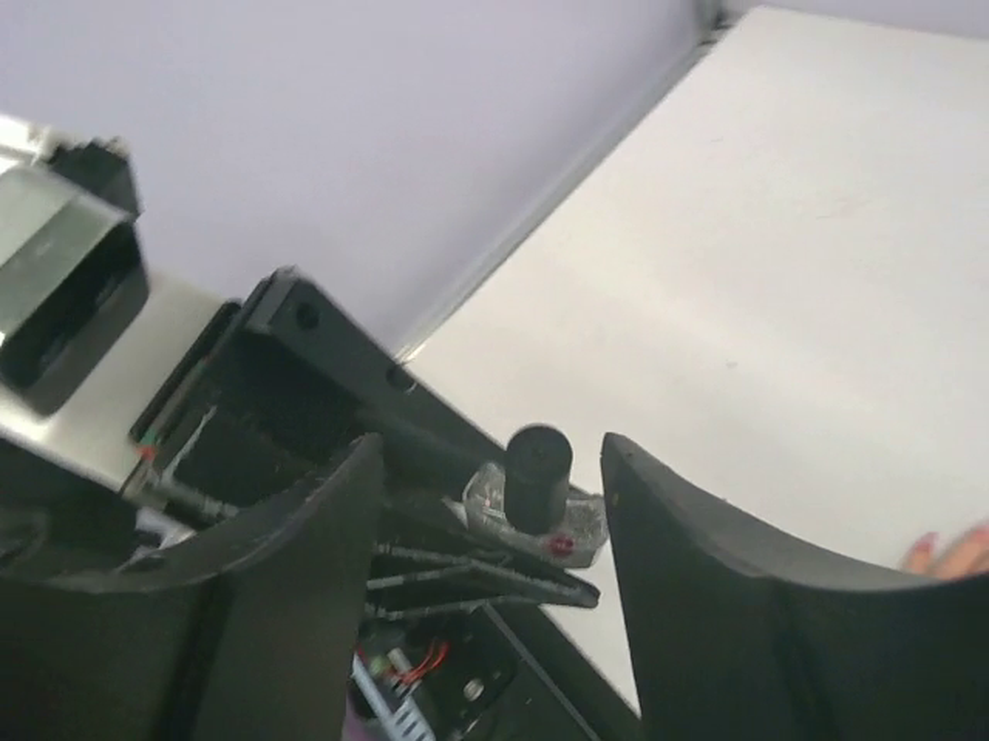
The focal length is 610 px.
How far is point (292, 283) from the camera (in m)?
0.170
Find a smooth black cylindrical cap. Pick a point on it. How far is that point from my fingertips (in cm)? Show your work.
Where the fingertips would meet: pixel (490, 449), depth ≈ 14.9 cm
Smooth black cylindrical cap: pixel (541, 454), depth ≈ 13.7 cm
Ahead = object depth - fingertip depth = 13.7 - 14.9 = -1.2 cm
Right of the fingertips ≈ 1.2 cm
Down from the fingertips ≈ 0.0 cm
Straight-line distance = √(ahead² + right² + down²) = √((-1.2)² + 1.2² + 0.0²) = 1.7 cm
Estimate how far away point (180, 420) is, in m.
0.155
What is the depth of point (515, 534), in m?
0.168
